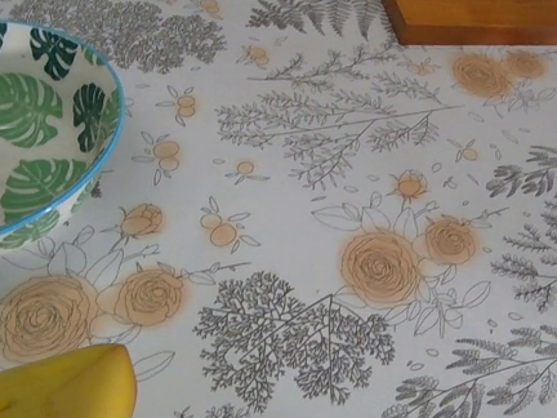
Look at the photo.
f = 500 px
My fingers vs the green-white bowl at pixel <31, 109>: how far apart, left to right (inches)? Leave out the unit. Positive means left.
+6.4
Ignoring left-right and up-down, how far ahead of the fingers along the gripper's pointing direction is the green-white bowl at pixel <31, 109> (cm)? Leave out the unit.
16.5
